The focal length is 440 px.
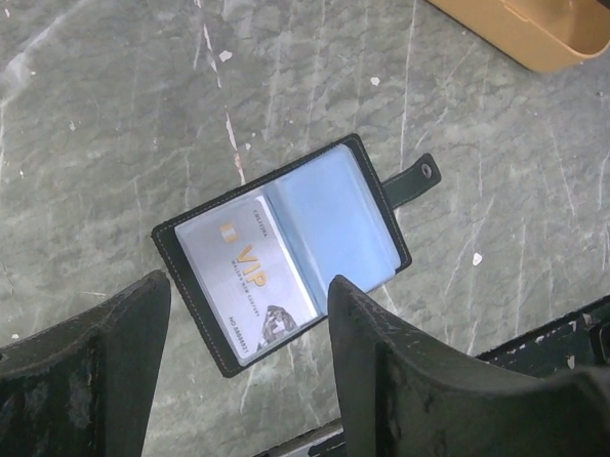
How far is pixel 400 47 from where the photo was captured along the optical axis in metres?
0.339

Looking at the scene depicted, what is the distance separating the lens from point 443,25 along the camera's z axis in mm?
357

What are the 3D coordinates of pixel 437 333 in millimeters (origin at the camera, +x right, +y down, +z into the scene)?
(99, 79, 343)

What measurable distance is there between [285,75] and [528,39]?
0.633ft

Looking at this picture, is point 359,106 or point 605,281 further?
point 605,281

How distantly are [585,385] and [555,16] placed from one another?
18.08 inches

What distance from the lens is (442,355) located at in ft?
0.272

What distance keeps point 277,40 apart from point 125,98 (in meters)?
0.110

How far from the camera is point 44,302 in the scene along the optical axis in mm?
234

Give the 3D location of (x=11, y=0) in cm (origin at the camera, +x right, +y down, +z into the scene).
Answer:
(-16.4, -12.8, 23.2)

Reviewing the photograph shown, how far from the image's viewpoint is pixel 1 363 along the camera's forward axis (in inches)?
2.72

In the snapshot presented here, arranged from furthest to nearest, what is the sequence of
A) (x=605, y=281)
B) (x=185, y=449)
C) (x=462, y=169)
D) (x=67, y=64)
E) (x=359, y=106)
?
(x=605, y=281)
(x=462, y=169)
(x=359, y=106)
(x=185, y=449)
(x=67, y=64)

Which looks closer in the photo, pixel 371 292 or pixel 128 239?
pixel 128 239

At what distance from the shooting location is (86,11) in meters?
0.248

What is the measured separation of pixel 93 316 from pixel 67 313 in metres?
0.167

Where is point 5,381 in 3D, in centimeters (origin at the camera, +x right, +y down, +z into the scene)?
(-3.9, 2.0, 5.5)

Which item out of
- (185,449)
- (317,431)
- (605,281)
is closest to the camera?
(185,449)

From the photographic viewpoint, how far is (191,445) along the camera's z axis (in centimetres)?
26.5

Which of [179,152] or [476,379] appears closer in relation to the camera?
[476,379]

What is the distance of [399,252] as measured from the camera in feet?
1.068

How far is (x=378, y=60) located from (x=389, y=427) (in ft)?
0.987

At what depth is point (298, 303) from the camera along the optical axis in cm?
28.8

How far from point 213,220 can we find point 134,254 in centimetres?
5.1
